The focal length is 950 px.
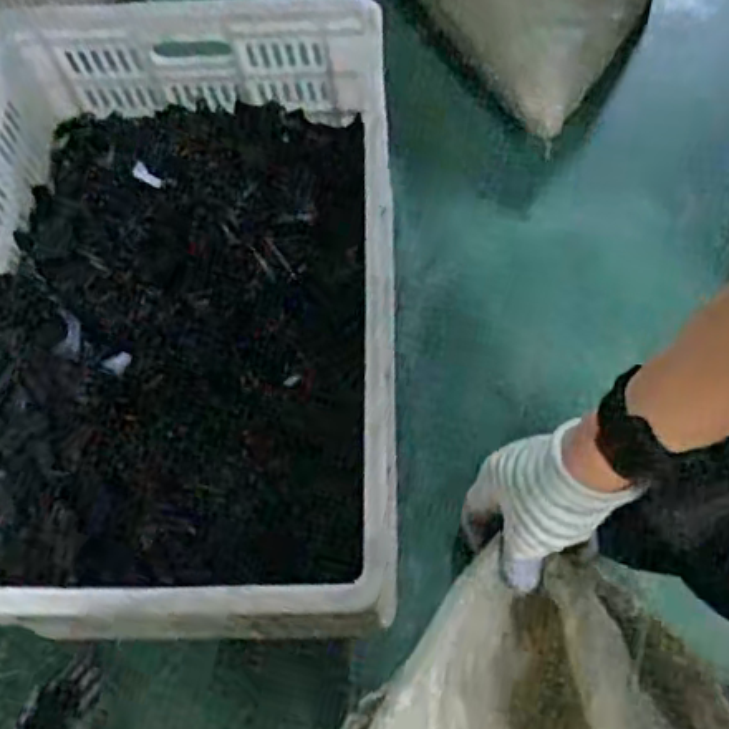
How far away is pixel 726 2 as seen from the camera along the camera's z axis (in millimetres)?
1593

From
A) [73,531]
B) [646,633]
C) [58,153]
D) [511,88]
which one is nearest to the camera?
[646,633]

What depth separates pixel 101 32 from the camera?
1.105m

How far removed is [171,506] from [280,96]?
526 millimetres

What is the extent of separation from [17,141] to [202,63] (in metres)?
0.246

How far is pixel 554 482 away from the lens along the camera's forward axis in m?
0.564

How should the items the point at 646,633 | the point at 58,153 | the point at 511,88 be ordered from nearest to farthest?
the point at 646,633
the point at 58,153
the point at 511,88

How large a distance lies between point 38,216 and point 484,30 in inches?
29.10

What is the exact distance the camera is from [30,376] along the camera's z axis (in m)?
1.069

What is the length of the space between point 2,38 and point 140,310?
38.1 centimetres

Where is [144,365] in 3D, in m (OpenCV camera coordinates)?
(-0.244, 0.000, 1.064)

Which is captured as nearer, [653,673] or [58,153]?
[653,673]

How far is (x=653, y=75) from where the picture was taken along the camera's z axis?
154.9cm

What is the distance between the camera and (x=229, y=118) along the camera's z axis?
1.207 meters

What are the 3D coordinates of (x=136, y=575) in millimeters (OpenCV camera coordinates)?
(-243, 223, 1046)

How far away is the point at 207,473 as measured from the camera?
3.520ft

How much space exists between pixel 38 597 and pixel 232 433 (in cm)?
29.6

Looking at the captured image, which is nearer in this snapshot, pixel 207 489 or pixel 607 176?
pixel 207 489

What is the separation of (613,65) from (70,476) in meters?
1.055

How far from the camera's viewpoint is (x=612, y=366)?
150.3 centimetres

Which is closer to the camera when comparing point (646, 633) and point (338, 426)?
point (646, 633)

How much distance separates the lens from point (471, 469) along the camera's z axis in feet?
4.793

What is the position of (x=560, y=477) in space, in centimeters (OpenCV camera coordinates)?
(11.4, 6.5, 55.9)
